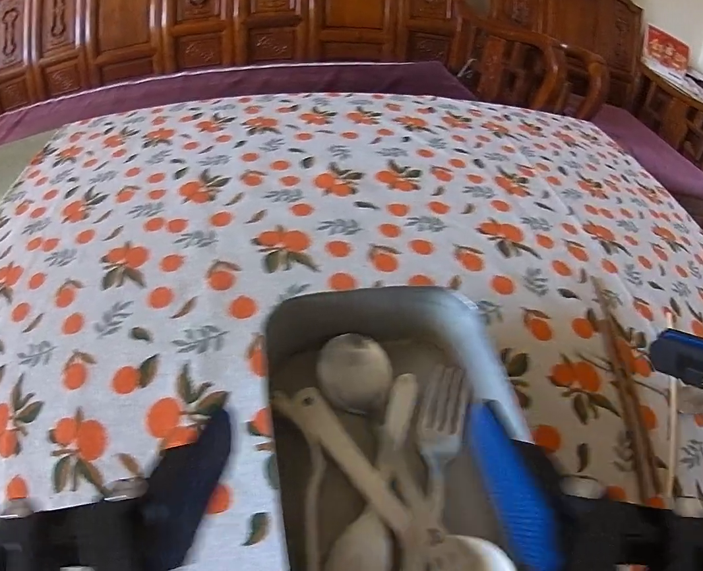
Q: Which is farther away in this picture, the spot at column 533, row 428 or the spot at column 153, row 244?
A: spot at column 153, row 244
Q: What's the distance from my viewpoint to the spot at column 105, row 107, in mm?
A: 832
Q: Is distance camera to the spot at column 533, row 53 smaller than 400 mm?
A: nope
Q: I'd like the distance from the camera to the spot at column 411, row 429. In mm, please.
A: 228
